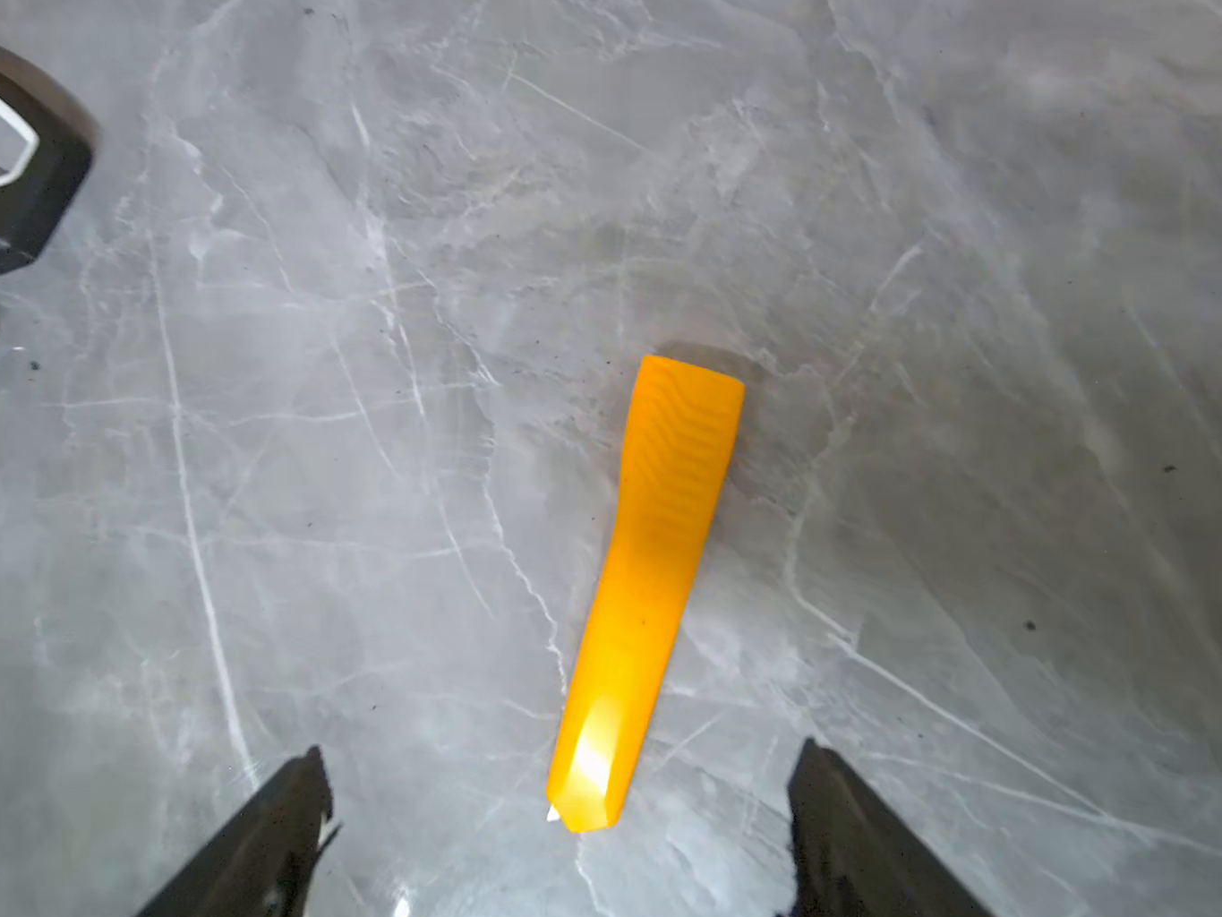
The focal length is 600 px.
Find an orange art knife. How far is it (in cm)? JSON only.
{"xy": [648, 581], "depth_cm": 18.6}
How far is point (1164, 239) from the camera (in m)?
0.196
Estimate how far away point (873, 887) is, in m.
0.073
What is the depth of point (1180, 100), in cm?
20.3
